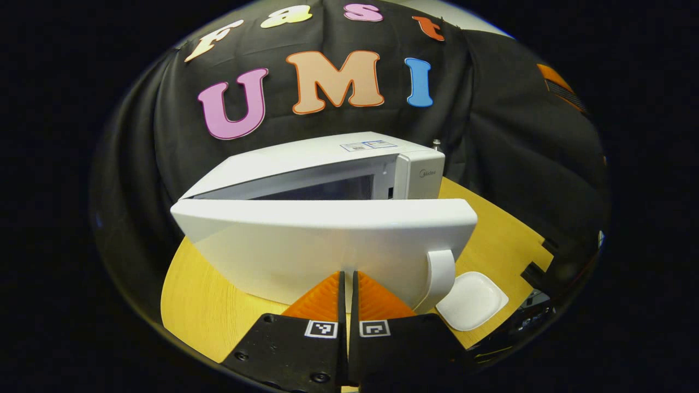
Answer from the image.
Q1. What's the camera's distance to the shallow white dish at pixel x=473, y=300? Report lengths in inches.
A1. It's 8.6 in away.

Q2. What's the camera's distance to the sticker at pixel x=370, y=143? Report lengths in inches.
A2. It's 11.6 in away.

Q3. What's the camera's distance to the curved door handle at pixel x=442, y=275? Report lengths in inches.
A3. It's 4.2 in away.

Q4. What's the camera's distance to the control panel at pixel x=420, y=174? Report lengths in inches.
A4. It's 9.4 in away.

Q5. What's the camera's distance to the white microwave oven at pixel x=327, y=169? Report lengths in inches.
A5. It's 8.4 in away.

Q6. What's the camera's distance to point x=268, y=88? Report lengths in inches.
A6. It's 17.3 in away.

